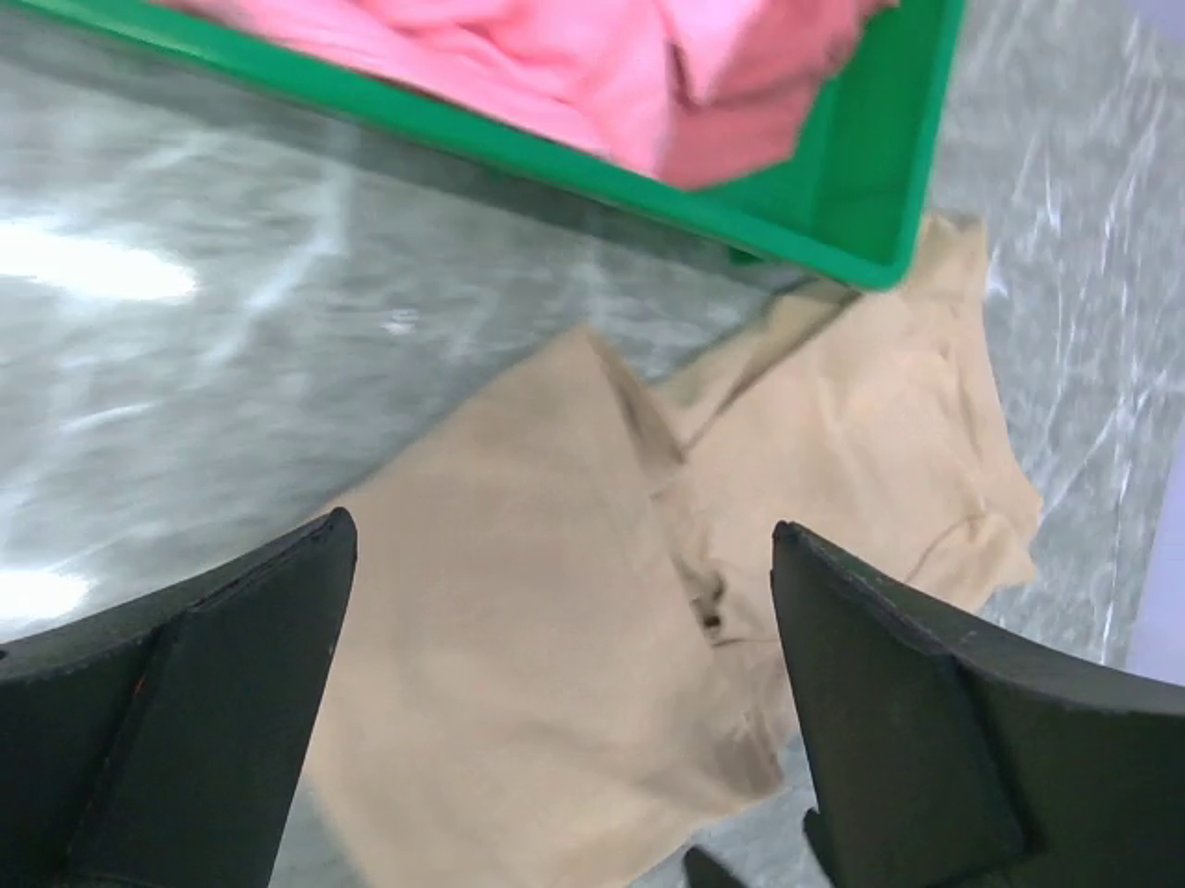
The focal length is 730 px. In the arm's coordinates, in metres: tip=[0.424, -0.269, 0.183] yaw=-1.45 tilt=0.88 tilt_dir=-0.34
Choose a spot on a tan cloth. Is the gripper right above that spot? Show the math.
Tan cloth: pixel (558, 694)
Where the gripper would land: (385, 448)
Error right in the picture ≈ 0.080 m
Error up in the picture ≈ -0.124 m
Picture right, in the arm's axes = (cos(yaw), sin(yaw)) = (cos(-1.45), sin(-1.45)) = (0.121, -0.993)
Picture up, in the arm's axes = (-sin(yaw), cos(yaw)) = (0.993, 0.121)
Move = error right × picture right + error up × picture up = 0.080 × (0.121, -0.993) + (-0.124) × (0.993, 0.121) = (-0.113, -0.094) m
Target = tip + move = (0.424, -0.269) + (-0.113, -0.094) = (0.311, -0.363) m
Length of the move = √((-0.113)² + (-0.094)²) = 0.147 m
Lined up (within 0.02 m)? 0.147 ≥ 0.02, so no
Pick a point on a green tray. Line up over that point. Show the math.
Green tray: pixel (834, 211)
Where the gripper would land: (385, 448)
Error right in the picture ≈ 0.215 m
Error up in the picture ≈ 0.112 m
Picture right, in the arm's axes = (cos(yaw), sin(yaw)) = (cos(-1.45), sin(-1.45)) = (0.121, -0.993)
Picture up, in the arm's axes = (-sin(yaw), cos(yaw)) = (0.993, 0.121)
Move = error right × picture right + error up × picture up = 0.215 × (0.121, -0.993) + 0.112 × (0.993, 0.121) = (0.137, -0.200) m
Target = tip + move = (0.424, -0.269) + (0.137, -0.200) = (0.561, -0.469) m
Length of the move = √(0.137² + (-0.200)²) = 0.242 m
Lined up to begin with (within 0.02 m)? 0.242 ≥ 0.02, so no
